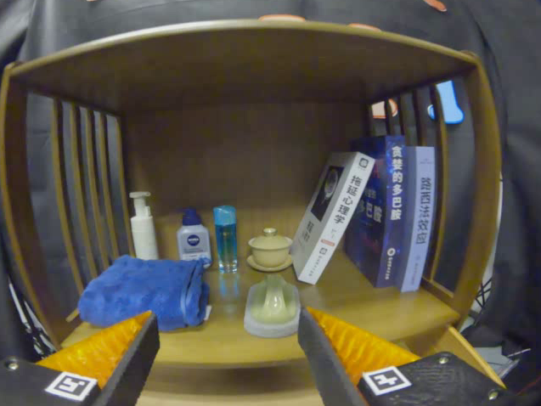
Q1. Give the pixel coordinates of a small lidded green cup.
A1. (271, 249)

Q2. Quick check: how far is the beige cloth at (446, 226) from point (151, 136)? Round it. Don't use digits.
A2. Not visible.

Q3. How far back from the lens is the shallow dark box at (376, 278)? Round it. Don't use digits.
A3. Not in view.

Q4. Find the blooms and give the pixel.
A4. No blooms visible.

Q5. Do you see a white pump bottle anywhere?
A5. Yes.

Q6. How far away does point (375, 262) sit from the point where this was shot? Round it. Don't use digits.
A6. Forty-three centimetres.

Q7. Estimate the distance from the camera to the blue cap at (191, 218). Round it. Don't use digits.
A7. Fifty centimetres.

